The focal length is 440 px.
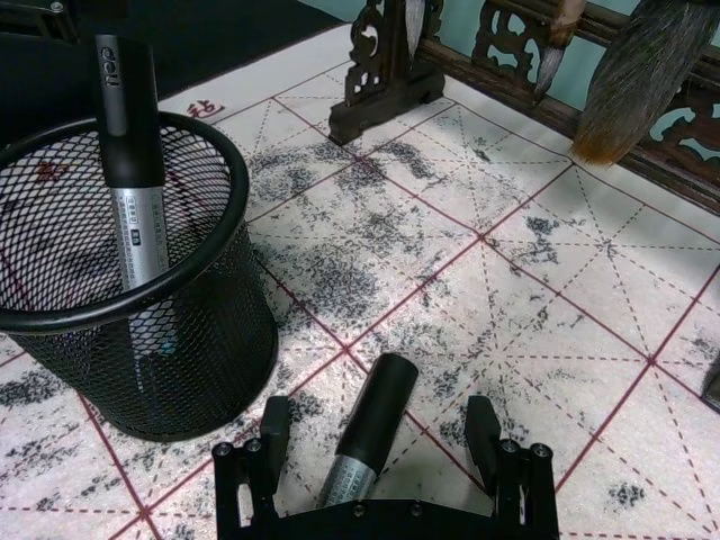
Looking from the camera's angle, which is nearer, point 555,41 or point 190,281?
point 190,281

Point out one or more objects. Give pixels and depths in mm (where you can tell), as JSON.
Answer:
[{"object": "water-based marker", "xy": [371, 432]}, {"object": "pen holder", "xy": [203, 339], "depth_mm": 140}]

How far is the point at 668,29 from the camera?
148 mm

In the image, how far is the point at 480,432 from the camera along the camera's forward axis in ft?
0.48

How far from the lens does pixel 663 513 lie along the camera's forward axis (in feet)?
0.54

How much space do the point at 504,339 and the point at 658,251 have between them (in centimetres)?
11.1

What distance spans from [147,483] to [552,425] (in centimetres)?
16.3

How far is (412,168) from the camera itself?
28.3 centimetres

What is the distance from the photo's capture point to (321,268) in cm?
23.3

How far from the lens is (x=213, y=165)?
0.16m

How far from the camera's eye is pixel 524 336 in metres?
0.21

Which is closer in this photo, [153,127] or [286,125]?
[153,127]

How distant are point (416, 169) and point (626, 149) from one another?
0.12 metres

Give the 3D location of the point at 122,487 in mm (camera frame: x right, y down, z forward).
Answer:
(-90, 83, 167)

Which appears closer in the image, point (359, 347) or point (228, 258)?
point (228, 258)

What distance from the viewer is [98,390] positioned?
142mm

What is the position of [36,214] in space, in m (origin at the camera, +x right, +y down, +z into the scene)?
(-0.124, -0.022, 0.170)

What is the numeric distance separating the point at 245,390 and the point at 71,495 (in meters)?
0.07
